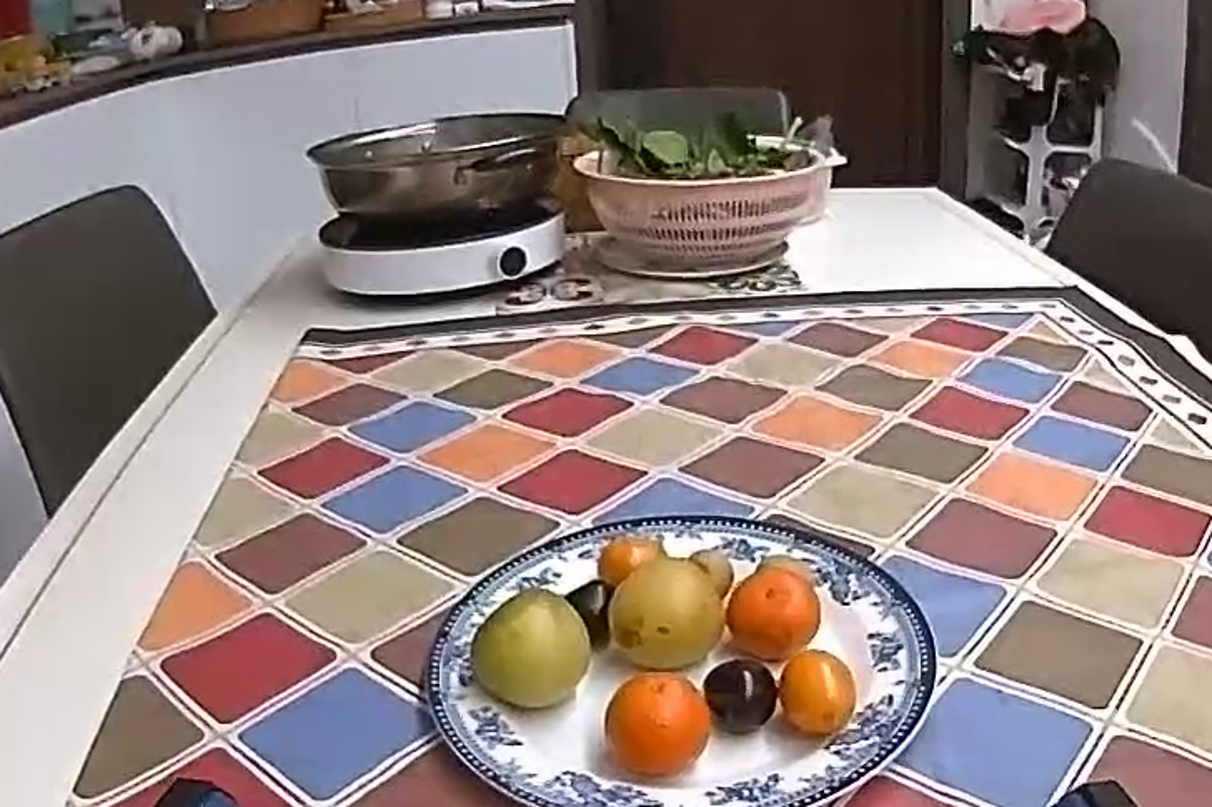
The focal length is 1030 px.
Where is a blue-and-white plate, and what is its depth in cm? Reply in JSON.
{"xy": [550, 761], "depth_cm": 38.8}
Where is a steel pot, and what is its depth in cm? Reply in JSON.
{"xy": [485, 160], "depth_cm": 86.1}
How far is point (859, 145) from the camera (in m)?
2.525
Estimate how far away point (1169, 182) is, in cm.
92.7
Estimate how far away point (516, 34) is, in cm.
191.5
